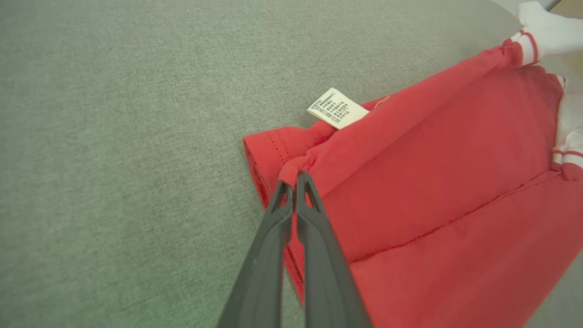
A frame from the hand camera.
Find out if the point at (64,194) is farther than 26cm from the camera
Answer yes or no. No.
